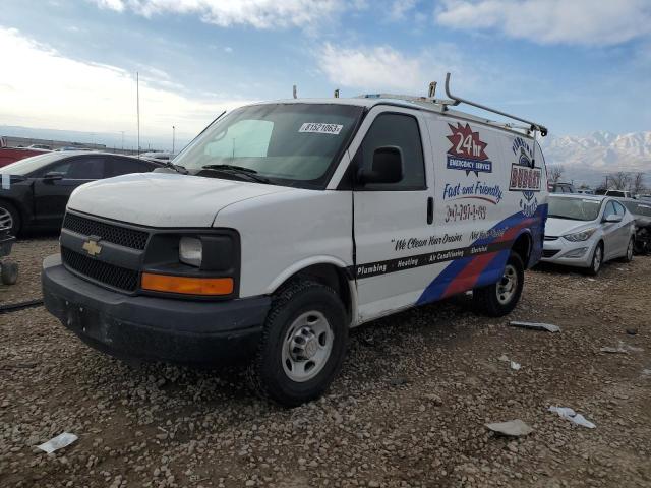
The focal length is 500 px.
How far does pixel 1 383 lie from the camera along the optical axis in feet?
11.1

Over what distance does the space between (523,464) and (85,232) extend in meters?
3.10

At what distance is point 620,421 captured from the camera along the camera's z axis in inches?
141

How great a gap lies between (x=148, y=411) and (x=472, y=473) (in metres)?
2.00

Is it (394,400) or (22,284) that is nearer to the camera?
(394,400)

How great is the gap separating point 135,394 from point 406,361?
2.21m

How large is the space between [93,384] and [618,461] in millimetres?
3448

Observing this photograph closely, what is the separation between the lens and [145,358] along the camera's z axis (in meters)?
2.83

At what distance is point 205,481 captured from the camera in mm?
2555

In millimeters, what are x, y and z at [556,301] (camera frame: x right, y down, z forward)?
(3276, 814, 7082)

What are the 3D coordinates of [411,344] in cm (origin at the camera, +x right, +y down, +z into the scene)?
(82, 95, 476)

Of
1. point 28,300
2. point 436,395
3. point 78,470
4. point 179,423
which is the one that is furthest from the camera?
point 28,300

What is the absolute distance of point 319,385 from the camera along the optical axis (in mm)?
3400

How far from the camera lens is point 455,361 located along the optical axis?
14.6 ft

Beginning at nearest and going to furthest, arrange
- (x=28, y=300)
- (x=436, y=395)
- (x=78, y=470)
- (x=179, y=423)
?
(x=78, y=470) → (x=179, y=423) → (x=436, y=395) → (x=28, y=300)

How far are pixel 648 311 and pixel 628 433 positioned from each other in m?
4.11

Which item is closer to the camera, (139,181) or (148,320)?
(148,320)

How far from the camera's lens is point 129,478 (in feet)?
8.37

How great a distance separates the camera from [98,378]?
3553 millimetres

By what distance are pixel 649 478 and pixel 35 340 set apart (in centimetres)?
450

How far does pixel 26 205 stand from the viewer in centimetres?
827

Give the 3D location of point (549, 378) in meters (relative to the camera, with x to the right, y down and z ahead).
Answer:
(1.92, 1.15, 4.28)

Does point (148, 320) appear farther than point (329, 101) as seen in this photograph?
No
